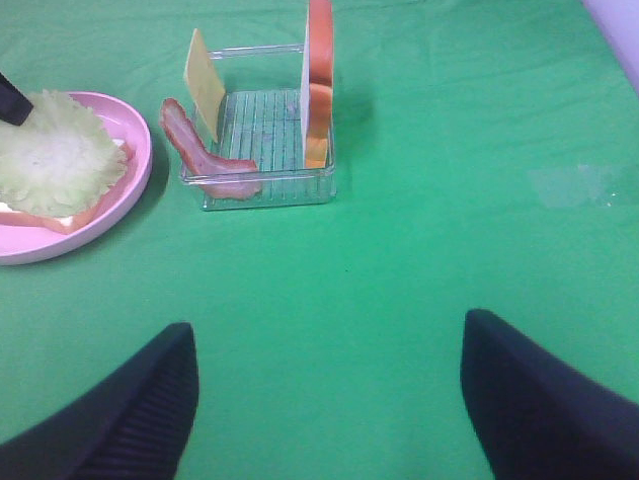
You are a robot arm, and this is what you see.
What's the z-distance of the point at <235, 246> from the camera (centimetres)? -> The distance between the lens and the point at <235, 246> is 43.9 centimeters.
At what distance from the camera does the plate @ <130, 188> appear (centimetres)? -> The estimated depth of the plate @ <130, 188> from the camera is 44.7 centimeters.
Which of the point at <396, 352> and the point at <15, 273> is the camera farther from? -> Between the point at <396, 352> and the point at <15, 273>, the more distant from the lens is the point at <15, 273>.
Measure the straight-line distance from the plate @ <130, 188> to the lettuce @ <52, 149>. Use centimetres. -> The distance of the plate @ <130, 188> from the lettuce @ <52, 149> is about 6.8 centimeters.
I want to know how far the point at <338, 98> is from the camera. Use centimetres. -> In this image, the depth of the point at <338, 98> is roughly 54.9 centimeters.
What distance separates the point at <310, 19> from the camera (centimetres)? -> The picture puts the point at <310, 19> at a depth of 40.2 centimeters.
